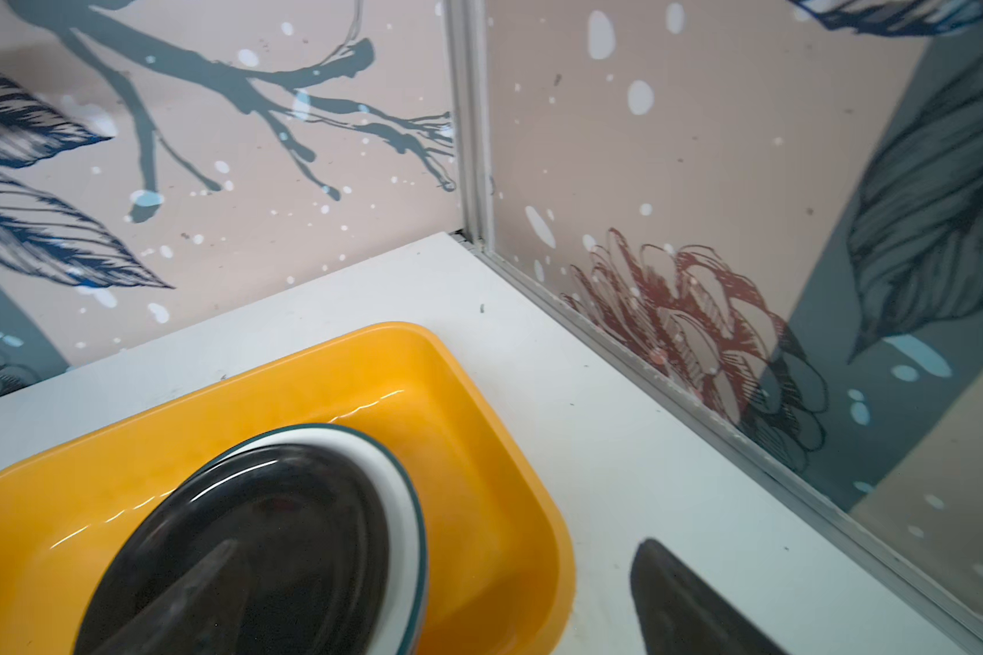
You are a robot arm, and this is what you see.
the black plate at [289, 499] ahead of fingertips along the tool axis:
11 cm
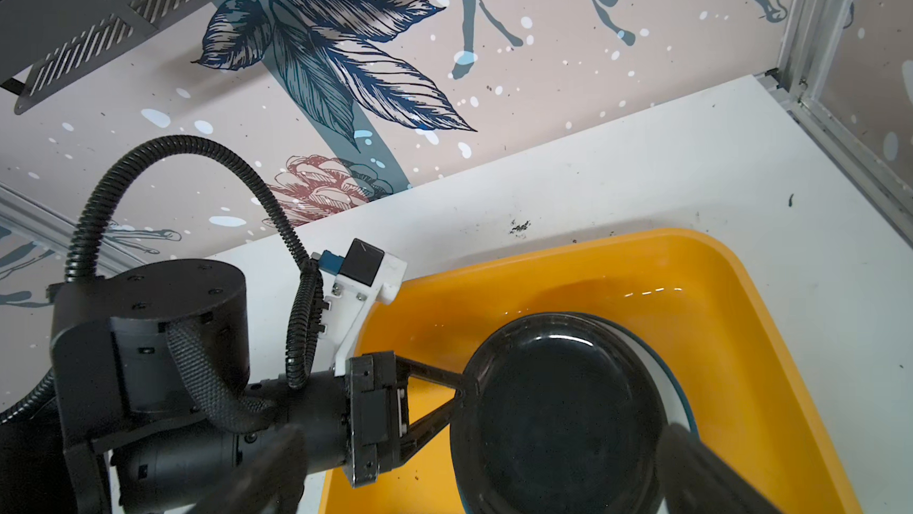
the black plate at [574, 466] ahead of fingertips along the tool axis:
10 cm
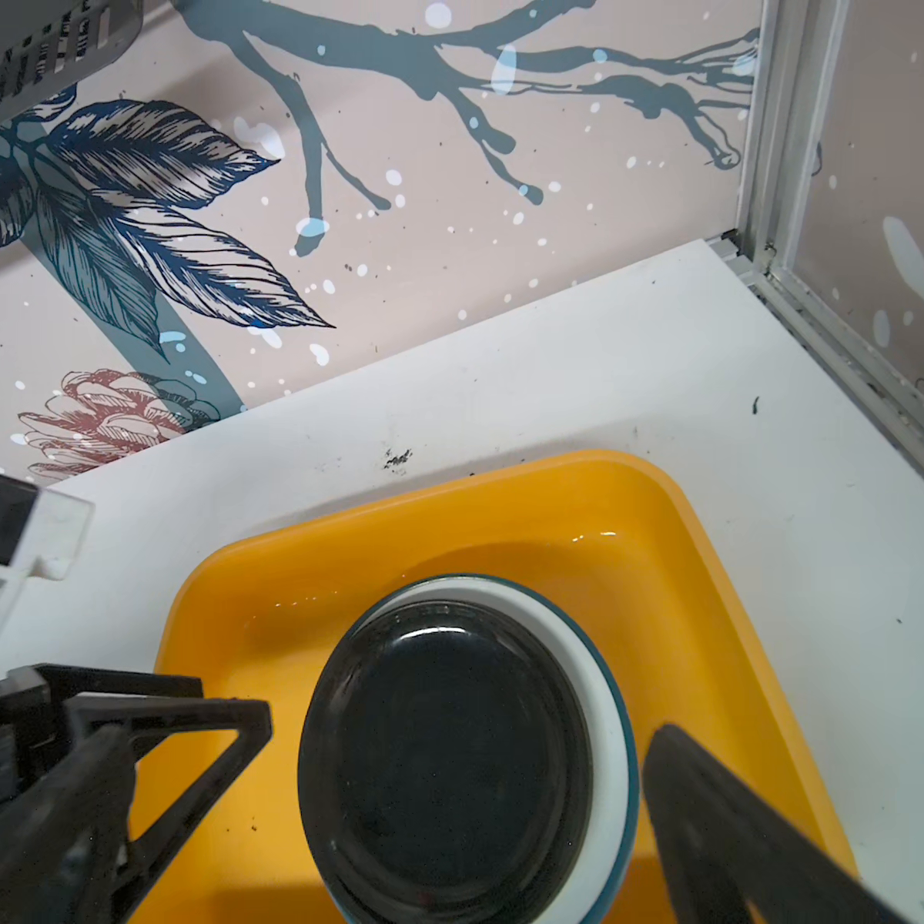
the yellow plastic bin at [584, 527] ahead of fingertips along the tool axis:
24 cm
